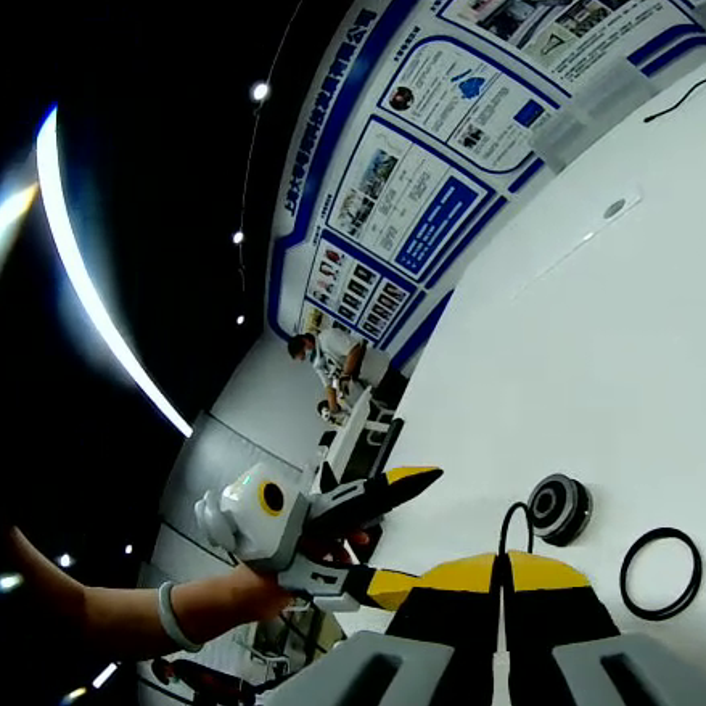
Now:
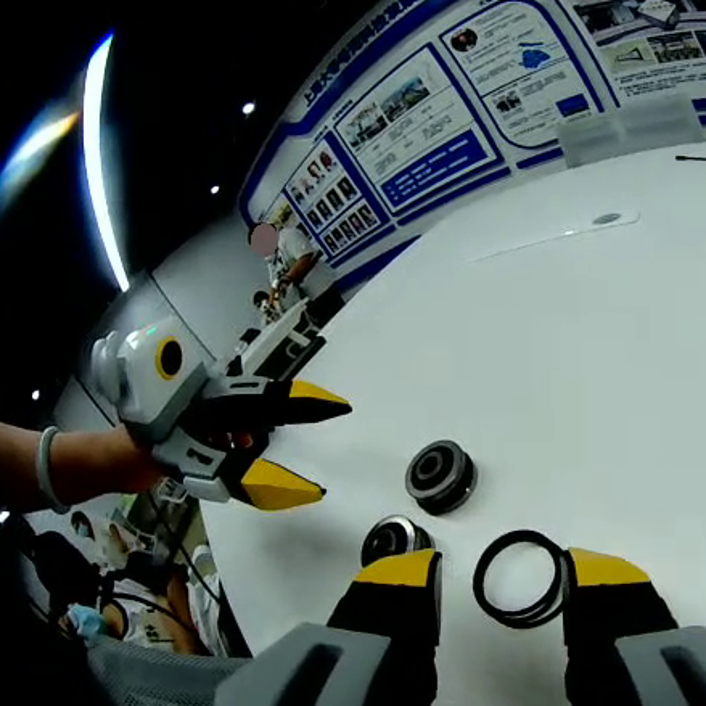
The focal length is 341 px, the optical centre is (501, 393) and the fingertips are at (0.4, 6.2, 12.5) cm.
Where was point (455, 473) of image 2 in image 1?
[571, 502]
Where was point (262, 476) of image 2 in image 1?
[387, 584]
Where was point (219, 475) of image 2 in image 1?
[346, 590]
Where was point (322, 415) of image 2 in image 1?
[420, 487]
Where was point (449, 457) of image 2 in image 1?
[561, 489]
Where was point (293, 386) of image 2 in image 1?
[388, 476]
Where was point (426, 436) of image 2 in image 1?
[532, 477]
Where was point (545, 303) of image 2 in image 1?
[596, 310]
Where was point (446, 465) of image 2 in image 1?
[560, 497]
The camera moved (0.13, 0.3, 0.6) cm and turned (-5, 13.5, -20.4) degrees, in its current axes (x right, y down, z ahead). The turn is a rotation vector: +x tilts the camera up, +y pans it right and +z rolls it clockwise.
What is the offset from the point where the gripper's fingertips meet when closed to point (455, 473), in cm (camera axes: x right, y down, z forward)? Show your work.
Match in image 1: (571, 502)
Lens distortion: small
Without the rotation = (571, 502) rotated by (5, -13.5, 20.4) degrees = (455, 473)
Parallax in x = 455 - 455 = 0 px, too small to triangulate
Depth ~ 18.5 cm
Right of the camera ~ -2.5 cm
Down from the camera ~ 4.5 cm
Offset = (right, down, depth) - fingertips = (-2.5, 4.5, 18.5) - (0.4, 6.2, 12.5) = (-2.9, -1.7, 6.0) cm
Between the fingers? no
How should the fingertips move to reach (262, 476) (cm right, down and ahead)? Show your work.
Match in image 1: (387, 584)
Lens distortion: too large to triangulate
Depth ~ 15.5 cm
Right of the camera ~ -13.5 cm
Down from the camera ~ 4.7 cm
Offset = (right, down, depth) - fingertips = (-13.5, 4.7, 15.5) - (0.4, 6.2, 12.5) = (-13.9, -1.5, 3.0) cm
Between the fingers? no
